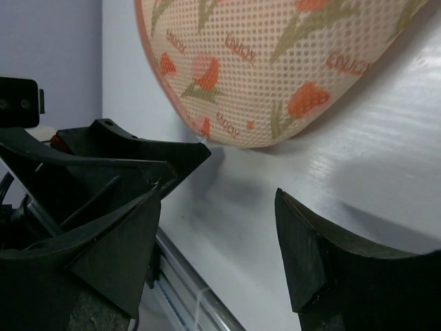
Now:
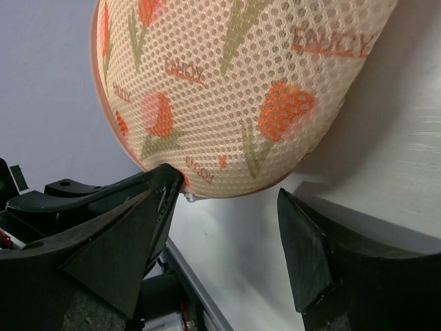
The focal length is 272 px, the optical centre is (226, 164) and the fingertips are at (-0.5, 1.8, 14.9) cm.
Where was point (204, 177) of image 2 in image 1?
[230, 132]
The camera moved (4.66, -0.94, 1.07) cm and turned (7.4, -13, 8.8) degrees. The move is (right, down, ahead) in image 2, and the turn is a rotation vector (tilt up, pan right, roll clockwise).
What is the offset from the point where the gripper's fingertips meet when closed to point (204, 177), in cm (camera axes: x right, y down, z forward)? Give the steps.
Match in image 1: (230, 132)
Lens distortion: small
Corrected for the turn = (230, 132) rotated by (-7.4, 13, -8.8) degrees = (290, 162)
Disparity in x = 290 - 204 = 86 px
Pixels from centre = 290 - 226 = 64 px
Depth = (focal length * move right - pixels from centre * move ahead) / disparity = (272 * 4.66 - 64 * 1.07) / 86 = (1267.52 - 68.48) / 86 = 1199.04 / 86 = 13.9 cm
Right of the camera = (x - centre x) * depth / focal length = (204 - 226) * 13.9 / 272 = -1.1 cm
Down from the camera = (y - centre y) * depth / focal length = (177 - 164) * 13.9 / 272 = 0.7 cm
Offset = (right, down, depth) - fingertips = (-1.1, 0.7, 13.9) - (-0.5, 1.8, 14.9) = (-0.6, -1.1, -1.0) cm
Would closing now pinch that exact spot? maybe
